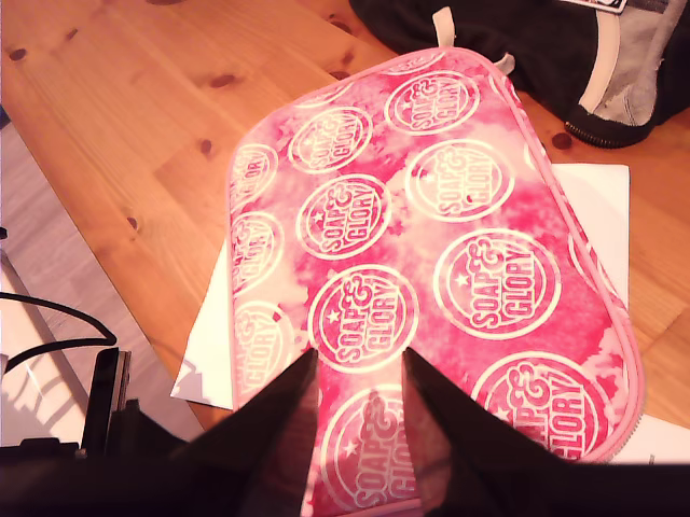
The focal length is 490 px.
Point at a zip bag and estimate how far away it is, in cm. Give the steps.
Position in the image: (431, 248)
Endpoints: (231, 326), (586, 238)
Size in pixels = sqrt((586 - 231)^2 + (326 - 238)^2) = 366 px
Actual size ≈ 17.8 cm
Distance = focal length * actual size / size in pixels = 490 * 17.8 / 366 = 23.8 cm
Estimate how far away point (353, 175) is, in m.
0.276
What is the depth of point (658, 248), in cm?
30.8
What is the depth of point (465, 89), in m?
0.282
